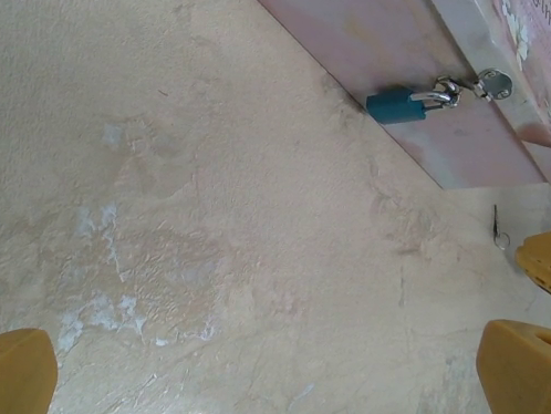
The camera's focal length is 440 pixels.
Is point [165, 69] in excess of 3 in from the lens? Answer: yes
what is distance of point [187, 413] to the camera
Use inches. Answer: Roughly 6.6 in from the viewpoint.
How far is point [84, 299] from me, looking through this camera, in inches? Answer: It's 5.6 in away.
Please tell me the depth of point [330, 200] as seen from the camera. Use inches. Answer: It's about 9.2 in away.
